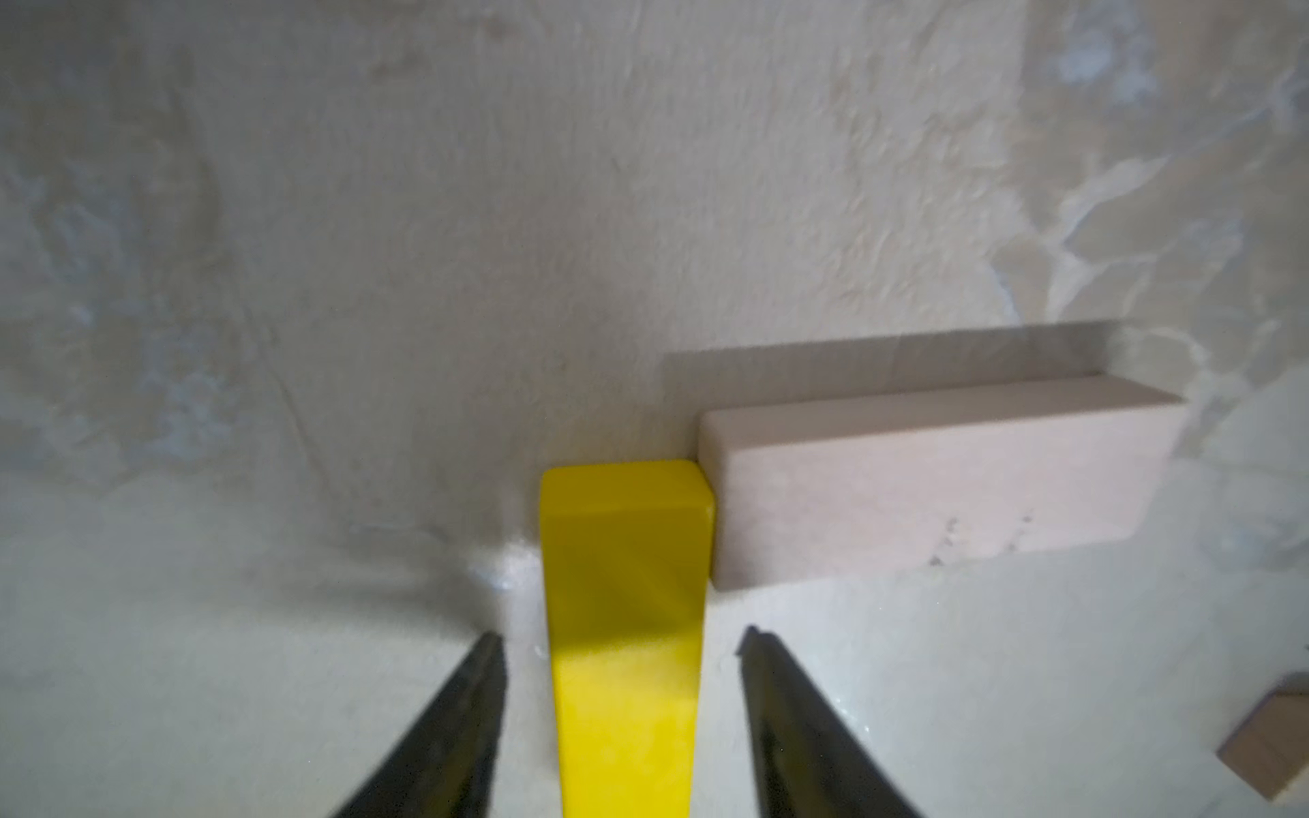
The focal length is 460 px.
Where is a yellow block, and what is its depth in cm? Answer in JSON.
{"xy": [629, 515], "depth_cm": 7.6}
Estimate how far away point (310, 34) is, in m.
0.062
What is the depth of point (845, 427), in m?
0.083
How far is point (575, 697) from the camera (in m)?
0.088
